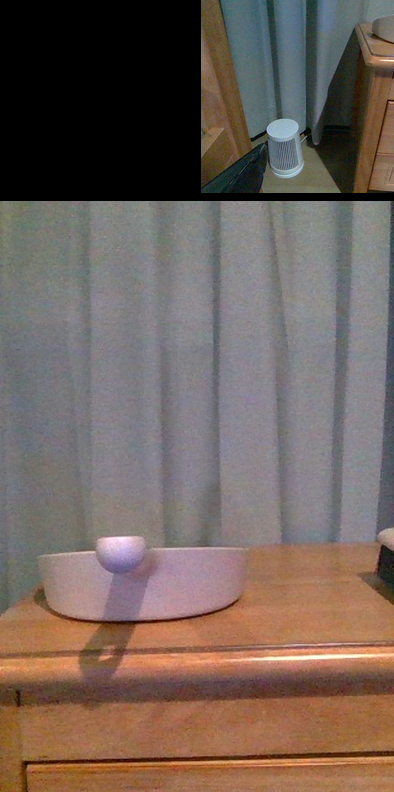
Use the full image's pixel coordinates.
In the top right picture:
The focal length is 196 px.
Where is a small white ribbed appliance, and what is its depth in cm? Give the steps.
Location: (284, 147)
Edge pixels: (280, 118), (288, 178)
Size in pixels = √((288 − 280)² + (178 − 118)²) = 61 px
Real size ≈ 23.0 cm
Depth = focal length × real size / size in pixels = 196 × 23.0 / 61 = 73.9 cm
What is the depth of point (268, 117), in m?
0.852
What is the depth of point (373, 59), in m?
0.353
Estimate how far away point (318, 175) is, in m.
0.755
